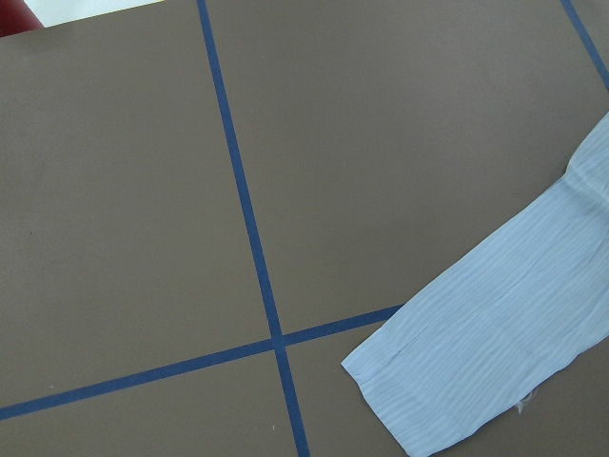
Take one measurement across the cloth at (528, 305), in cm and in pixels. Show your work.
Actual size ≈ 12.6 cm
Edge pixels: (475, 248), (576, 356)
Size in pixels = √((576 - 475)² + (356 - 248)²) = 148 px
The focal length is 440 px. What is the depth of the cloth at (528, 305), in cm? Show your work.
Depth = focal length × actual size / size in pixels = 440 × 12.6 / 148 = 37.5 cm
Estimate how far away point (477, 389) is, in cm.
37.9
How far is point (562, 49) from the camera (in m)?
0.475
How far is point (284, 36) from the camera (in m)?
0.484
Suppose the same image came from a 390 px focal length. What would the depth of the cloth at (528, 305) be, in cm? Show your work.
Depth = focal length × actual size / size in pixels = 390 × 12.6 / 148 = 33.2 cm
